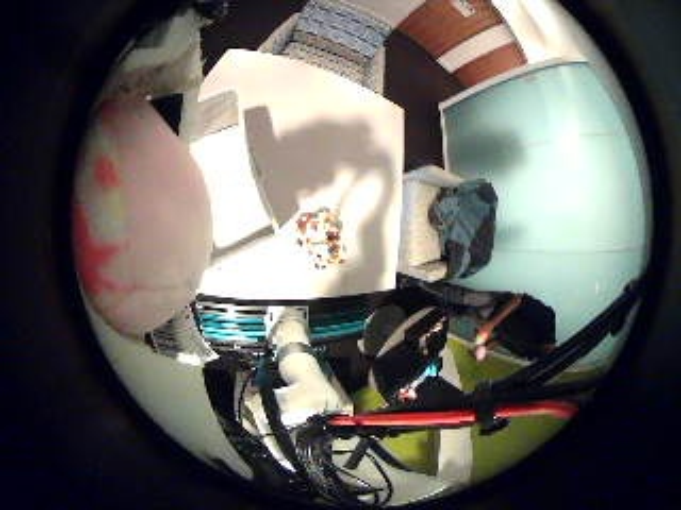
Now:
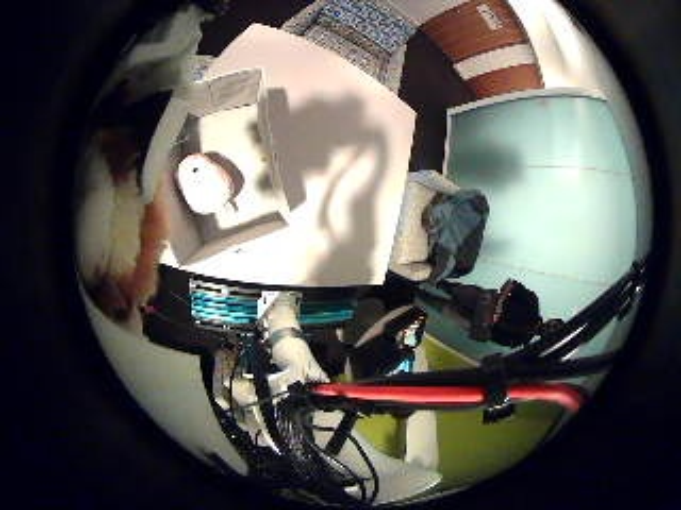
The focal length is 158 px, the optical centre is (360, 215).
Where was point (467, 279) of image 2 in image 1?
[485, 272]
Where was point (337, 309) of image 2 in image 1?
[352, 319]
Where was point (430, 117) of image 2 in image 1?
[419, 112]
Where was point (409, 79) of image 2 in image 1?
[393, 78]
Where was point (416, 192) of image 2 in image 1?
[418, 190]
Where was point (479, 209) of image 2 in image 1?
[487, 198]
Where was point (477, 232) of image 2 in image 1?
[489, 223]
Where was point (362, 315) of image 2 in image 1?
[380, 323]
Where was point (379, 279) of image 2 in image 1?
[391, 284]
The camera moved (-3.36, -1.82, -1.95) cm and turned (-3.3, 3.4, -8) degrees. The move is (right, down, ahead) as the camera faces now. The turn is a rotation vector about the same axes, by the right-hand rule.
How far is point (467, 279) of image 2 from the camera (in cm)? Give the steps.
Match in image 1: (485, 272)
Lens distortion: too large to triangulate
Depth ≈ 161.2 cm
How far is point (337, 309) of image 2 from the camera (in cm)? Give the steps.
Match in image 1: (352, 319)
Lens distortion: too large to triangulate
Depth ≈ 56.1 cm
